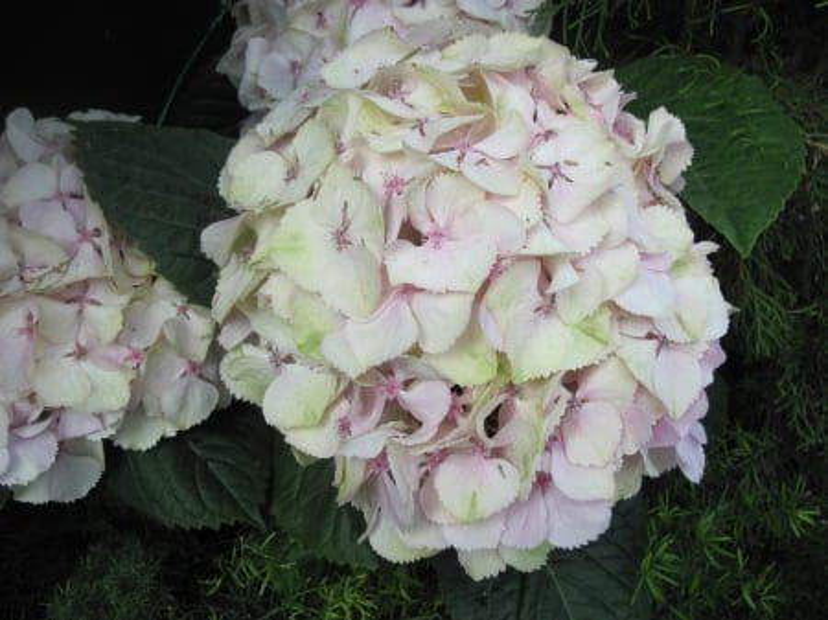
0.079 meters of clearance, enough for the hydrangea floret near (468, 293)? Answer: no
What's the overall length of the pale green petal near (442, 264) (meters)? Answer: 0.034 meters
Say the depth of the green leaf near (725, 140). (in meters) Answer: 0.684 meters
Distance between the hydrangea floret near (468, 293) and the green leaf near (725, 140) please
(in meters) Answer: 0.132 meters
